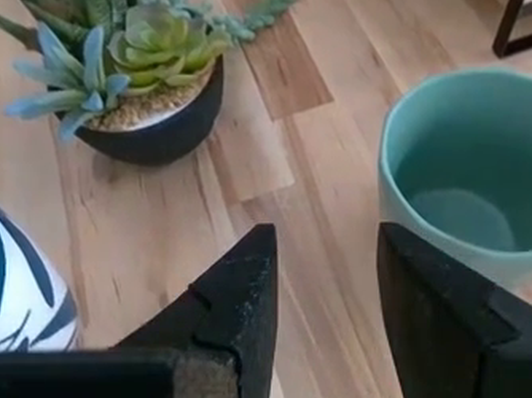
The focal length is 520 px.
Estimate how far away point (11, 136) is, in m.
0.35
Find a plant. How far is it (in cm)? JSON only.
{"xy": [166, 50], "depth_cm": 27.4}
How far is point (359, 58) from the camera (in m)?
0.36
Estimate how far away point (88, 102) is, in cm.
24.6
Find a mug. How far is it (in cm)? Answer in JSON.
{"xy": [499, 169], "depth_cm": 26.1}
